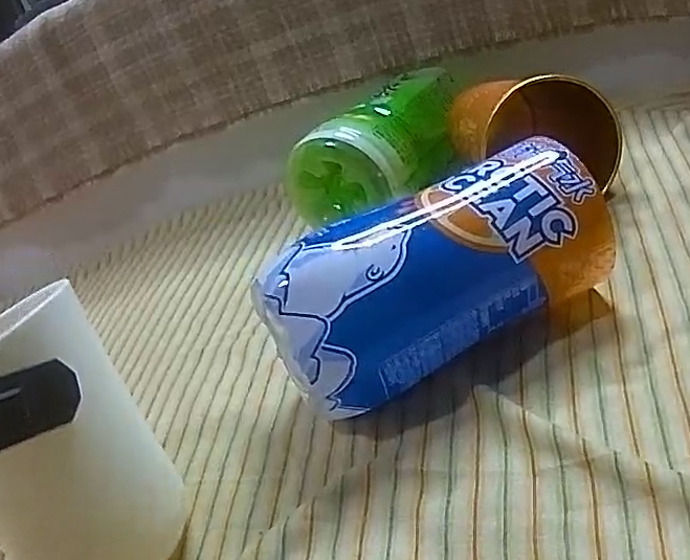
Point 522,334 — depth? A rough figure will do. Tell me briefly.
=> 242 millimetres or so.
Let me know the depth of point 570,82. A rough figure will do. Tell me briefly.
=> Its depth is about 277 millimetres.
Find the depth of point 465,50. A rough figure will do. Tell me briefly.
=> Estimated at 380 millimetres.
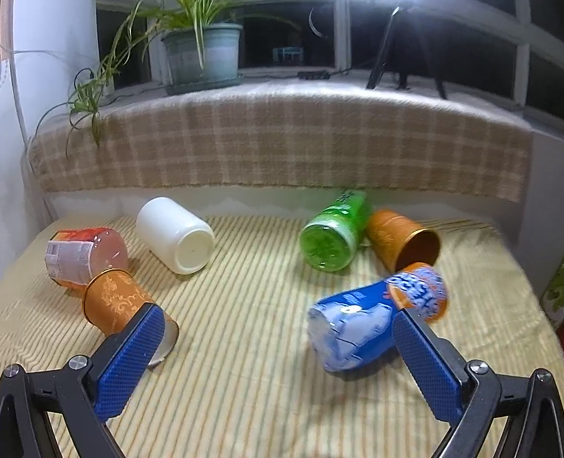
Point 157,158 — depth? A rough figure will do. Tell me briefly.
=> 377 millimetres or so.
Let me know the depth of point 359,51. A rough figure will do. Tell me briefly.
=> Its depth is about 867 millimetres.
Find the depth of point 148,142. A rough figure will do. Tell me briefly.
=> Estimated at 363 millimetres.
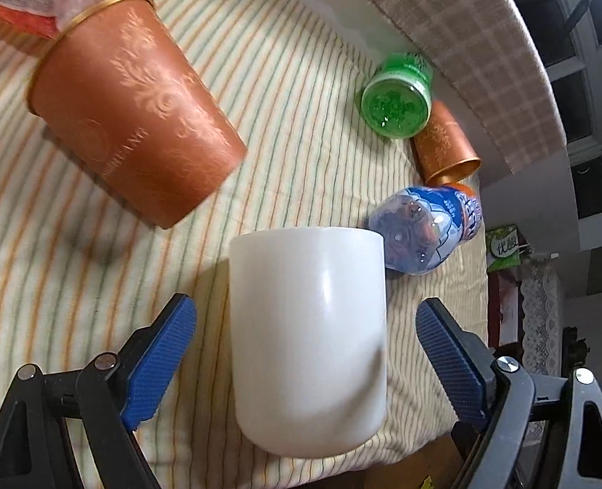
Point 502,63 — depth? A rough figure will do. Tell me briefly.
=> 261 millimetres or so.
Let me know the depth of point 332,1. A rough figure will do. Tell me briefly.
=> Its depth is about 241 millimetres.
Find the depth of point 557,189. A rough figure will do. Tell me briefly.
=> Estimated at 485 millimetres.
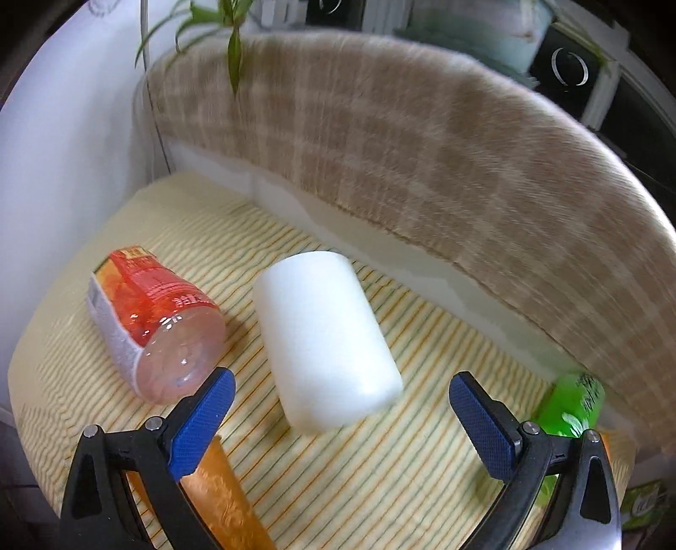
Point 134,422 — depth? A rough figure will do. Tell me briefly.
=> 137 millimetres or so.
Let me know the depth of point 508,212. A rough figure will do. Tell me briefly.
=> Its depth is about 118 millimetres.
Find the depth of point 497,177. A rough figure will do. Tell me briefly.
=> Estimated at 109 millimetres.
